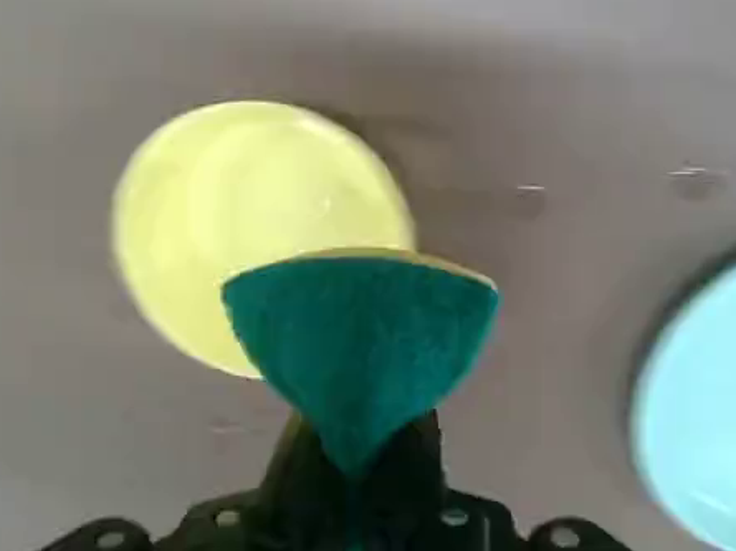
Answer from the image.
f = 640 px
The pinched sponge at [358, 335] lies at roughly 128 millimetres from the camera.
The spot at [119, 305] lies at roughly 329 millimetres from the camera.
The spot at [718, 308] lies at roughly 288 millimetres from the camera.
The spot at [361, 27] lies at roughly 263 millimetres from the camera.
